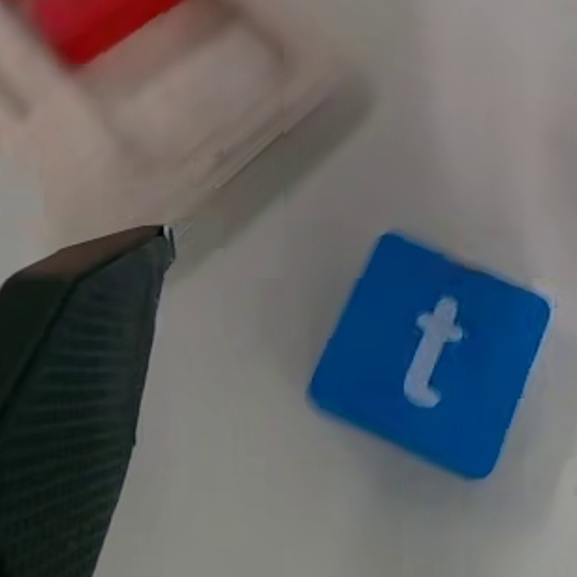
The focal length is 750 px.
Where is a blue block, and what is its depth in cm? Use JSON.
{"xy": [431, 352], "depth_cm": 11.7}
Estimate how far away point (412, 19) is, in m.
0.16
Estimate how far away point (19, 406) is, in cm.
6.1
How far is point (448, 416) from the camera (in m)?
0.11
